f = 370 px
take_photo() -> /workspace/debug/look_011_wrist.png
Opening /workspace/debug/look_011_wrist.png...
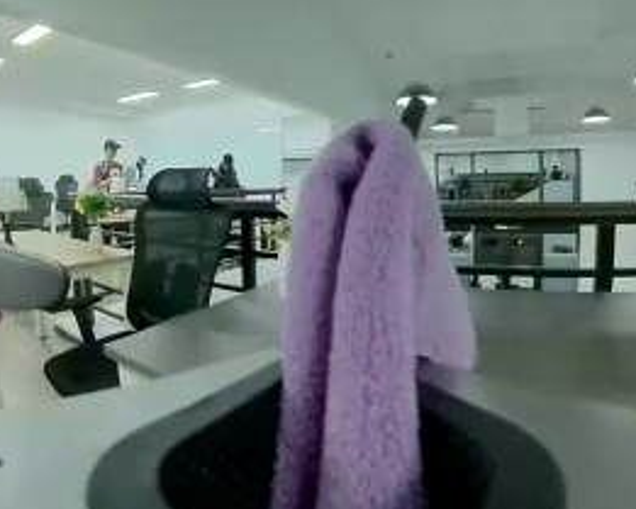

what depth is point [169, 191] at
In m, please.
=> 1.48 m
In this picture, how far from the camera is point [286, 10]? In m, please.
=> 3.34 m
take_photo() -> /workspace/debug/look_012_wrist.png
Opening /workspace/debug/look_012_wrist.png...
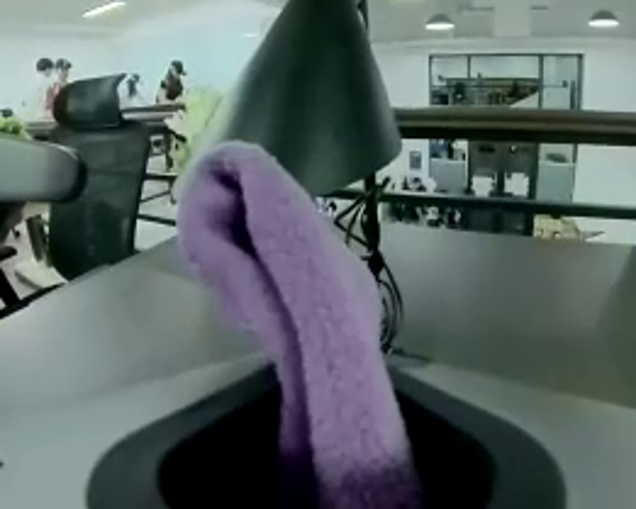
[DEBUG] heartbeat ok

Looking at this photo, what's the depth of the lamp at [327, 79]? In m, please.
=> 0.19 m
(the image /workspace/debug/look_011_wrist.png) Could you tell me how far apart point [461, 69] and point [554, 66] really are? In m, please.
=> 1.48 m
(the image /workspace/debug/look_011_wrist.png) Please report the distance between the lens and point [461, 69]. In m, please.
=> 4.98 m
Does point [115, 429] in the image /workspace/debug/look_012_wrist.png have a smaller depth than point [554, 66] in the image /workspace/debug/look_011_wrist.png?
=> Yep
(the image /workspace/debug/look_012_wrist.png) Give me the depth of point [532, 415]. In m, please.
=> 0.36 m
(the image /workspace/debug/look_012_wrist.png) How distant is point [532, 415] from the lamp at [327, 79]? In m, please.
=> 0.39 m
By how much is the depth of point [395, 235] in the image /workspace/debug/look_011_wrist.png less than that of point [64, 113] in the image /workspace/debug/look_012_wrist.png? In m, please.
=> 0.94 m
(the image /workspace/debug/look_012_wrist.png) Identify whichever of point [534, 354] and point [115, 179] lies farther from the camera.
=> Point [115, 179]
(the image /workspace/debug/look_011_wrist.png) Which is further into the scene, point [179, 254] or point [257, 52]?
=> Point [257, 52]
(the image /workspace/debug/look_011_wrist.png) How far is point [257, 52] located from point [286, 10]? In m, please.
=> 0.56 m
